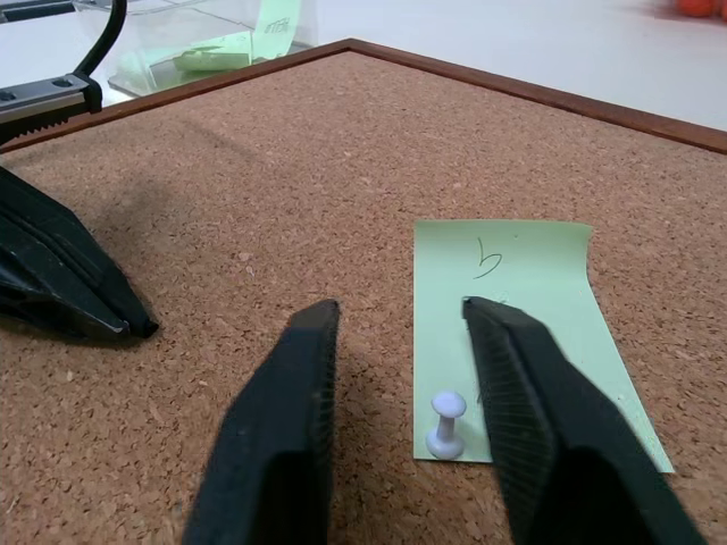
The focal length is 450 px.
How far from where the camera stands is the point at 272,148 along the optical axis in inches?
8.07

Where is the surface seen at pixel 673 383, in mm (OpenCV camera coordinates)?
(73, 25, 102)

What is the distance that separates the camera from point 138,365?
0.114 m

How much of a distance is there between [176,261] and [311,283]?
0.047 meters

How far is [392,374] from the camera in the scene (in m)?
0.108

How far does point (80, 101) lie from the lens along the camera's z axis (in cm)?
15.2

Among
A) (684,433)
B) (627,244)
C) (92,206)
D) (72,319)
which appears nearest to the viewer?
(684,433)

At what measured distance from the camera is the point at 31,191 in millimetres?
126

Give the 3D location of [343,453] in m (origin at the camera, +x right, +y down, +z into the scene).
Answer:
(-0.003, 0.038, 0.093)

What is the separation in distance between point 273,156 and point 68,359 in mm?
117

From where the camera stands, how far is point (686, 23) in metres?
0.372

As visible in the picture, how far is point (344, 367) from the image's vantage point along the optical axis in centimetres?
11.0

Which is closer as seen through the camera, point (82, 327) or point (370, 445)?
point (370, 445)

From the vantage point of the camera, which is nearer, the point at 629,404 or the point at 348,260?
the point at 629,404

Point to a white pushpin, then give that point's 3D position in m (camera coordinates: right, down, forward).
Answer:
(444, 422), at (0.017, 0.029, 0.087)

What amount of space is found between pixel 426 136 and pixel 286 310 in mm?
120

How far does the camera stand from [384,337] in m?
0.116

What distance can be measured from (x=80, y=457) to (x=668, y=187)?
7.91 inches
